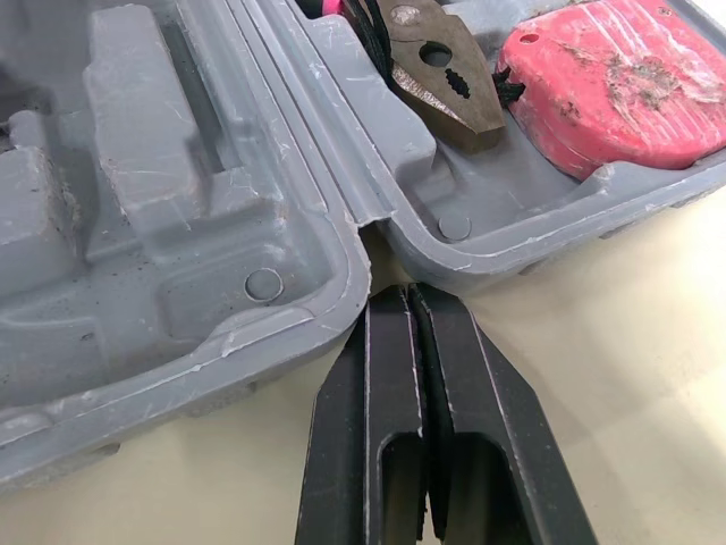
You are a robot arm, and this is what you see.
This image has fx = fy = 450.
depth to the surface at column 335, row 191:
9cm
camera depth of the surface at column 52, row 449:
7cm
distance from camera to the surface at column 138, row 72:
11cm
the surface at column 328, row 342 z distance from camera:
8cm
the surface at column 513, row 355 / the surface at column 335, row 191 distance:
5cm
the surface at column 464, row 141 camera range:
11cm
d(the surface at column 138, row 72, the surface at column 342, row 270):
7cm
the surface at column 464, row 141 to the surface at column 52, row 449 straight line:
10cm
